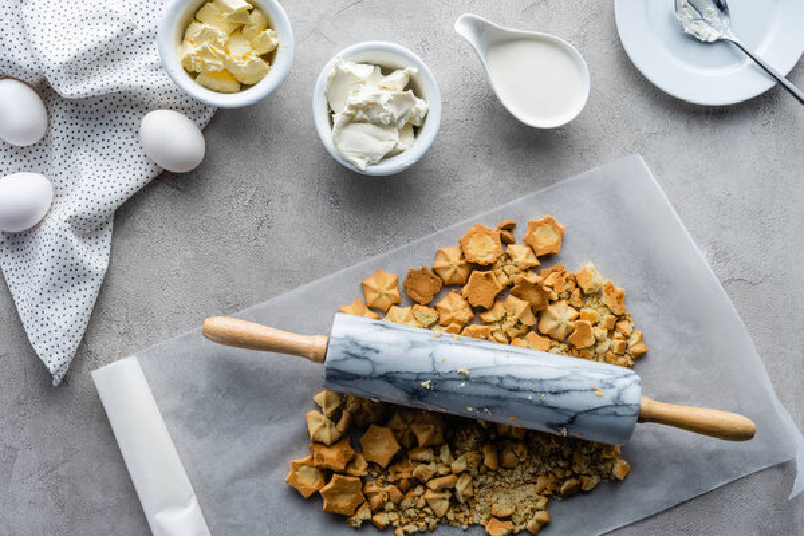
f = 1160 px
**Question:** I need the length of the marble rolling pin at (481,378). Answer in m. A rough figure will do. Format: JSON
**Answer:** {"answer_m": 0.41}

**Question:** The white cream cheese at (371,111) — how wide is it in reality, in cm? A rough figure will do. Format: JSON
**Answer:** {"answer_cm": 8}

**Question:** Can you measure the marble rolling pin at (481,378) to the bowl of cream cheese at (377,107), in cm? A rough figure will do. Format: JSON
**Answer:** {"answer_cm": 22}

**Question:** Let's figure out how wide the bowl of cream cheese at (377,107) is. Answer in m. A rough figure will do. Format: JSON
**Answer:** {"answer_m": 0.10}

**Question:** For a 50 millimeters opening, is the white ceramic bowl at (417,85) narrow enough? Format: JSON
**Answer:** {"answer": false}

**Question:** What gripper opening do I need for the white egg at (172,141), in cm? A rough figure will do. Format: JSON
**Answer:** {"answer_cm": 4}

